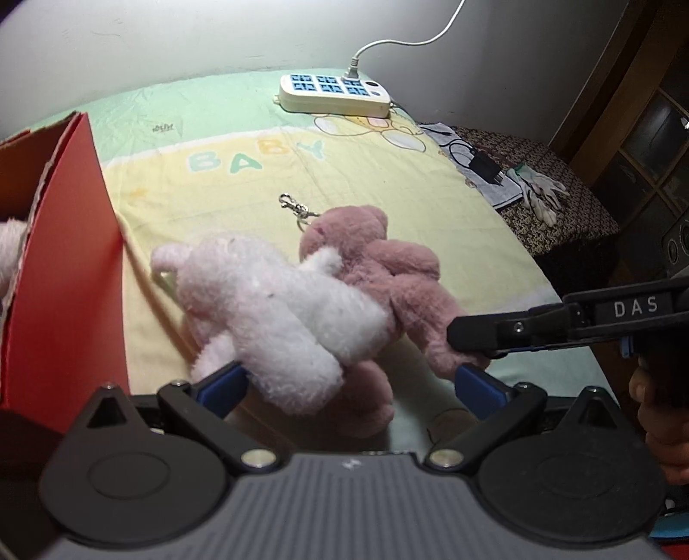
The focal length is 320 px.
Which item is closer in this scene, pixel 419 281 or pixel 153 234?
pixel 419 281

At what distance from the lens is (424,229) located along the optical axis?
0.32 meters

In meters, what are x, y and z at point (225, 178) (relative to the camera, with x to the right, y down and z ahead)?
(-0.133, -0.111, 0.296)

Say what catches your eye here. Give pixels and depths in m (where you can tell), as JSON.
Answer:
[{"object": "pink plush bear", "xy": [379, 267], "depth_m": 0.185}, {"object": "white plush bunny", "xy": [275, 310], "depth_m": 0.139}, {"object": "white power strip", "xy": [333, 94], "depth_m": 0.397}, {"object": "red box", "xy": [56, 267]}]

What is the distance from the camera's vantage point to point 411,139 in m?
0.42

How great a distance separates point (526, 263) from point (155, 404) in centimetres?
36.4

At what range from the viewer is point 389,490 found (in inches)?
2.02

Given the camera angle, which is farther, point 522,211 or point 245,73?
point 522,211

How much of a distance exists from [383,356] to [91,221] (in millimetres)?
223

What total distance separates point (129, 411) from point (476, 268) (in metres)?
0.30

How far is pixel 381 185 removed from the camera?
34.3 cm

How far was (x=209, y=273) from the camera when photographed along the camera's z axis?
0.15m

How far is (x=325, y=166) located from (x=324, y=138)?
6.5cm

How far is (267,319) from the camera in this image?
13.6cm

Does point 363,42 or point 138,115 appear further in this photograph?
point 363,42

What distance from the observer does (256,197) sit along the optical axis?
289mm

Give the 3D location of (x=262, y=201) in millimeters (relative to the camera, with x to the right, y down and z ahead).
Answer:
(-88, -81, 287)

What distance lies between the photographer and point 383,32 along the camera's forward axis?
0.51 meters
